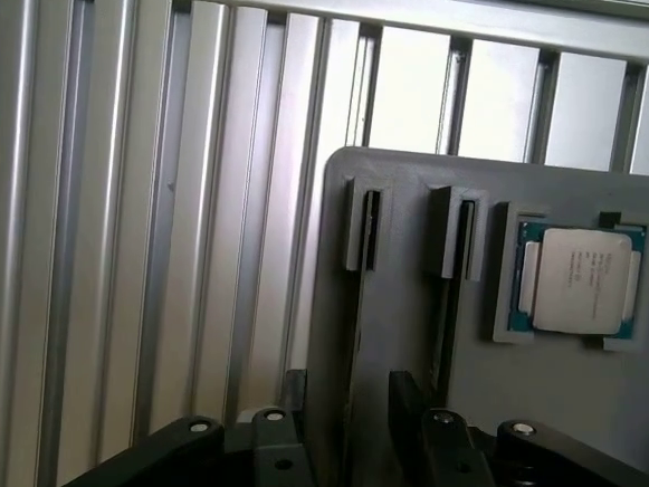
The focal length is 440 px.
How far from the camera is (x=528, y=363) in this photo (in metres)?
0.194

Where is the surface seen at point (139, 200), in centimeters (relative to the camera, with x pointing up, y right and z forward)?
(1.9, -8.1, 19.0)

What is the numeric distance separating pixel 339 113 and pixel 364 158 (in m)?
0.023

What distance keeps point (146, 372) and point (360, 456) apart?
4.04 inches

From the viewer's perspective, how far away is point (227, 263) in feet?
0.633

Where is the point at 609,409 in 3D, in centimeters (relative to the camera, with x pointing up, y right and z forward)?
(-7.5, 12.9, 19.7)

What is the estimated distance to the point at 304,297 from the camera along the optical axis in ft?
0.639

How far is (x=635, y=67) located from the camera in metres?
0.205

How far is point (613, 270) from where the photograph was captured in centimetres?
18.1

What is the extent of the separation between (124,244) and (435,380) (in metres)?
0.146

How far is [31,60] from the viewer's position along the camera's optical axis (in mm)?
186

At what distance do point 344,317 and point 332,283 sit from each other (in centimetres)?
1.6

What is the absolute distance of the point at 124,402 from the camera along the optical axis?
19.1cm

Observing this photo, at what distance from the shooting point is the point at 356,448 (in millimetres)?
192

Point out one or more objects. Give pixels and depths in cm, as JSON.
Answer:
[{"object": "ram", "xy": [353, 354], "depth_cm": 17.8}, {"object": "grey holder", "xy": [403, 321], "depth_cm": 19.1}]
